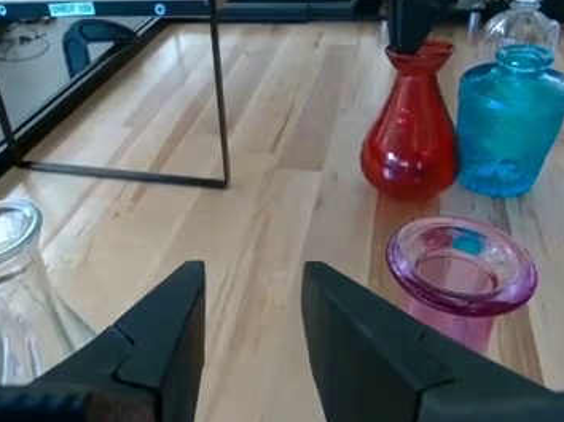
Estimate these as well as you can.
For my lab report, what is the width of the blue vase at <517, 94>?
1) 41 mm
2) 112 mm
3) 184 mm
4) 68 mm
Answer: 4
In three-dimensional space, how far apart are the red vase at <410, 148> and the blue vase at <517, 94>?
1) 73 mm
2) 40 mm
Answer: 1
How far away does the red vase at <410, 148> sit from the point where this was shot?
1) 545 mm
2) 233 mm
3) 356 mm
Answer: 3
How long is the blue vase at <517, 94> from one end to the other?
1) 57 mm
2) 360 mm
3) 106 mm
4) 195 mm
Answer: 3
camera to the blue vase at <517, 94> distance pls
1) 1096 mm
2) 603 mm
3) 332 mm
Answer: 3
